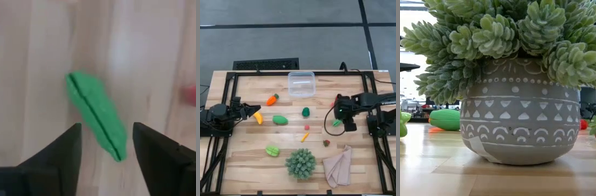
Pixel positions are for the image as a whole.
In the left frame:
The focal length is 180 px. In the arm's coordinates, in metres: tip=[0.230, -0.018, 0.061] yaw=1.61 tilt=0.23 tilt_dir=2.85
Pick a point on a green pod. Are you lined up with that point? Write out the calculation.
Green pod: pixel (97, 115)
Spot straight below the gripper: (98, 110)
Gap right in the picture ≈ 0.000 m
Gap up in the picture ≈ -0.005 m
Picture right, in the arm's axes = (cos(yaw), sin(yaw)) = (cos(1.61), sin(1.61)) = (-0.039, 0.999)
Picture up, in the arm's axes = (-sin(yaw), cos(yaw)) = (-0.999, -0.039)
Move = gap right × picture right + gap up × picture up = 0.000 × (-0.039, 0.999) + (-0.005) × (-0.999, -0.039) = (0.005, 0.000) m
Target = tip + move = (0.230, -0.018) + (0.005, 0.000) = (0.235, -0.018) m
Distance to move = √(0.005² + 0.000²) = 0.005 m
Lined up (within 0.02 m)? 0.005 < 0.02, so yes
